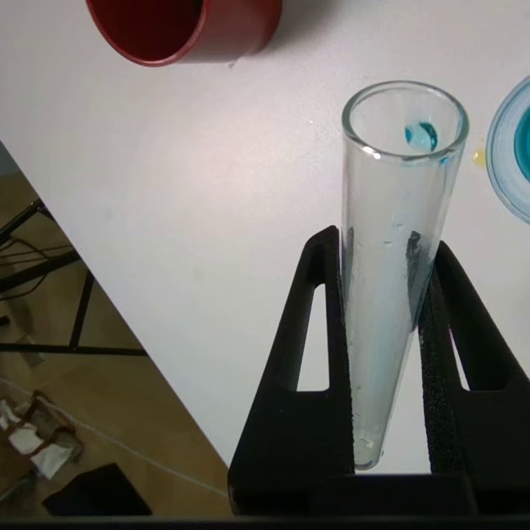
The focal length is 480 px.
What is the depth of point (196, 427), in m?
1.690
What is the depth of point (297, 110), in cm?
33.0
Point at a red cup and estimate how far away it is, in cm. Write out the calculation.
Pixel: (163, 32)
Edge pixels: (101, 33), (273, 33)
Apparent span = 273 − 101 = 172 px
Physical span ≈ 10.2 cm
Distance from the camera = focal length × physical span ÷ apparent span = 480 × 10.2 ÷ 172 = 28.5 cm
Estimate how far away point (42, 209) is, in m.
1.217
